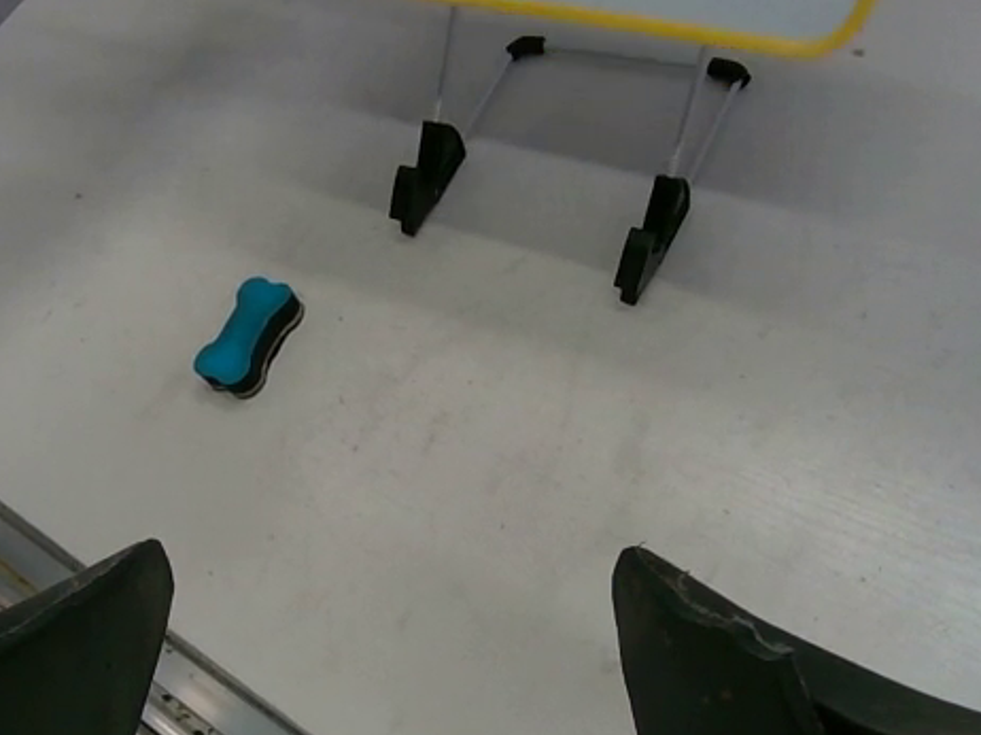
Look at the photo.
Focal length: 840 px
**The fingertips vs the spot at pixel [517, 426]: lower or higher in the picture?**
The fingertips are lower in the picture.

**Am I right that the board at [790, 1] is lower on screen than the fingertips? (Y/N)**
N.

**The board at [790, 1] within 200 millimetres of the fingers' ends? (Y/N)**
N

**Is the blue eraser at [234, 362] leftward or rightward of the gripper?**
I'd say left.

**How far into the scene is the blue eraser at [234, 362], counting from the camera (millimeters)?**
Looks like 480 millimetres.

